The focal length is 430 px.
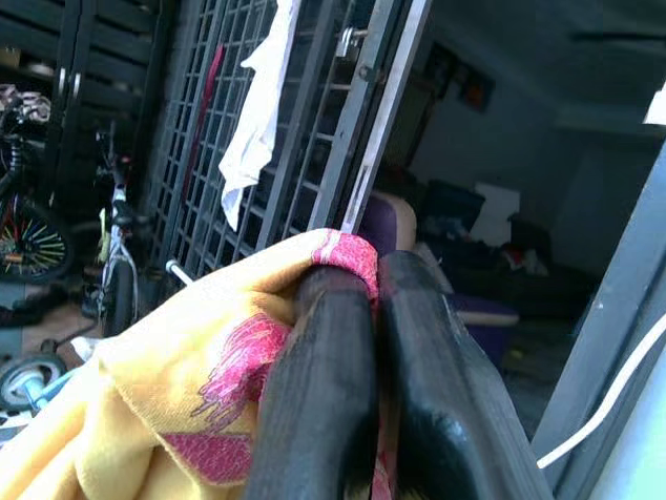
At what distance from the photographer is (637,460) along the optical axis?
0.569m

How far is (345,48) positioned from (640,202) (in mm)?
838

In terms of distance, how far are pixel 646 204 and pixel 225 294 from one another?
59.6 cm

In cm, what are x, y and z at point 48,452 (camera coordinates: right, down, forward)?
(-6.4, 4.6, 9.8)

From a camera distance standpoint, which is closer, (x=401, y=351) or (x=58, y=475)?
(x=401, y=351)

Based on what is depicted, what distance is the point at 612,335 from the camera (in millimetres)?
543

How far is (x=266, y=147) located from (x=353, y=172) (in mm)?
246

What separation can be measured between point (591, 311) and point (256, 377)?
0.606 metres

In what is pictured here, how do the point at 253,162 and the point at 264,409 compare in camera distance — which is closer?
the point at 264,409

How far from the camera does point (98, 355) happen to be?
0.288 feet

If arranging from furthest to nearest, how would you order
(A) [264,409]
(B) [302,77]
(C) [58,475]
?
(B) [302,77], (C) [58,475], (A) [264,409]

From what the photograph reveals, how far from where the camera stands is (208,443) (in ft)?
0.255

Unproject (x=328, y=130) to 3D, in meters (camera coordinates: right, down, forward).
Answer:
(-0.013, -0.324, 1.162)

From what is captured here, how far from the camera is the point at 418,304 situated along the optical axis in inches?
2.82

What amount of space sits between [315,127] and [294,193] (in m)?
0.197

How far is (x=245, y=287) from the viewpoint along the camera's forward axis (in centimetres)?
9.3

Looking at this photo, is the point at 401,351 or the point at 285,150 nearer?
the point at 401,351

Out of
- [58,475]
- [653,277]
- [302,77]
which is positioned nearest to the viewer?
[58,475]

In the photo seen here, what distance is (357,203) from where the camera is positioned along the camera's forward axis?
1.183 meters

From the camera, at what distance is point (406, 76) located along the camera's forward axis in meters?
1.054

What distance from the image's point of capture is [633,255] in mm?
530

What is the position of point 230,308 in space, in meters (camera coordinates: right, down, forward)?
(-0.021, 0.012, 0.088)

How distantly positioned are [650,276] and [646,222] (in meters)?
0.067
